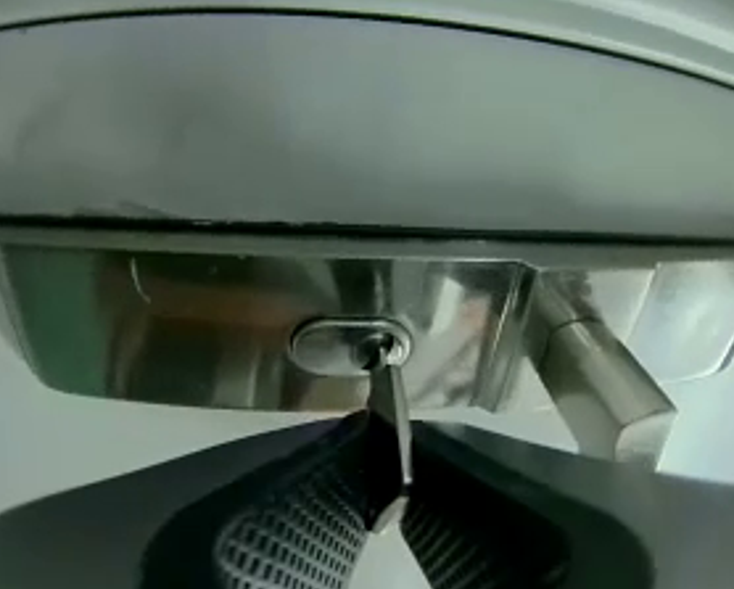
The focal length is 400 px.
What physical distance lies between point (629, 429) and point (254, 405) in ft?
0.39

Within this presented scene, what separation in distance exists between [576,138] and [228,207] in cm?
10.9

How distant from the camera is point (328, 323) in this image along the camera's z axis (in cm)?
12.3

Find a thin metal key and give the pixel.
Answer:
(384, 392)

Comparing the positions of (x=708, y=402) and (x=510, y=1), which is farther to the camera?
(x=708, y=402)

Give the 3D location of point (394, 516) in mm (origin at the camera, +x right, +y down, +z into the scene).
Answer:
(7, 62, 106)

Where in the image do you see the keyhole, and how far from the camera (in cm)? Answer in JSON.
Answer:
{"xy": [349, 344], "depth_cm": 12.9}

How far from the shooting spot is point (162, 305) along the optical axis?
0.10 metres

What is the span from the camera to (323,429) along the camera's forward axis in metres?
0.10

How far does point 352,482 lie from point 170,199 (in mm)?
93

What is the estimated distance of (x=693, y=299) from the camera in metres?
0.13

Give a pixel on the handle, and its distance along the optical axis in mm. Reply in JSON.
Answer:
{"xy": [603, 371], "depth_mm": 114}

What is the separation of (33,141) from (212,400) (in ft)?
0.32

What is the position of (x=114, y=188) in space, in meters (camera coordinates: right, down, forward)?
(-0.073, -0.028, 0.102)

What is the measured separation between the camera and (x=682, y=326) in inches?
5.44

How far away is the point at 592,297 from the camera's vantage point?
11.9cm

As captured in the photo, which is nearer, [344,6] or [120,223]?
[344,6]

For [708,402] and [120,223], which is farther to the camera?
[708,402]

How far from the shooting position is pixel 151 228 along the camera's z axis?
107mm

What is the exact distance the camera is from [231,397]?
13.2cm
